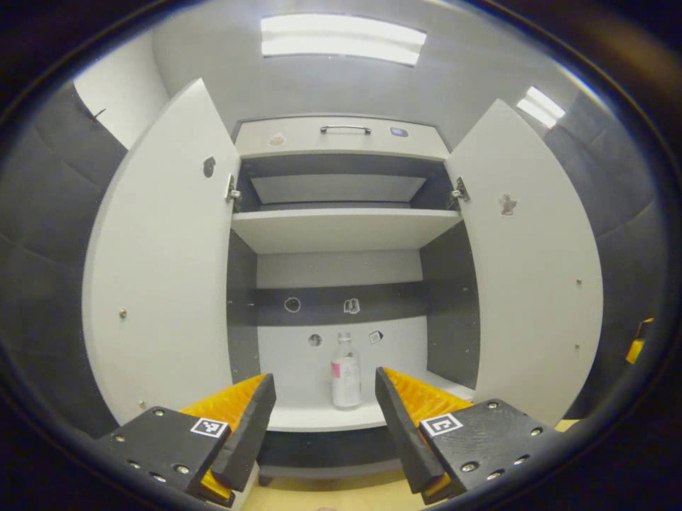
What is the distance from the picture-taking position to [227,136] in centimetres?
35.5

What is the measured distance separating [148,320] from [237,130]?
0.55m

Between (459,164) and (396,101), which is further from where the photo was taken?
(396,101)

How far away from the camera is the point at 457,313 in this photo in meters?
0.49

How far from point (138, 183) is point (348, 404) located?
0.60 metres

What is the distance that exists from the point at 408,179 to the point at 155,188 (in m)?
0.59

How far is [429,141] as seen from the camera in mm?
495

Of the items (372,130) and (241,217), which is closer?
(241,217)

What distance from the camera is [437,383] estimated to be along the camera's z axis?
49.1 cm

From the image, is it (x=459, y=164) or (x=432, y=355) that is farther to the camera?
(x=432, y=355)

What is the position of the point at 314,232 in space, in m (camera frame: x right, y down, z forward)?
(-0.061, -0.061, 0.519)

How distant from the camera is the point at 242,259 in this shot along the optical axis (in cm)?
50.5

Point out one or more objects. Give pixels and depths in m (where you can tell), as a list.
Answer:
- clear bottle [347,371]
- handle [347,128]: 0.482 m

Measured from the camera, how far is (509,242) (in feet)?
1.04

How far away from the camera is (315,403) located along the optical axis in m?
0.46

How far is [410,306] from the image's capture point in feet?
2.17

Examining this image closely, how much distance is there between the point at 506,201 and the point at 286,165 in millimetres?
482

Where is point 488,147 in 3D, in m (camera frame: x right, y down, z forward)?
(0.295, -0.237, 0.326)
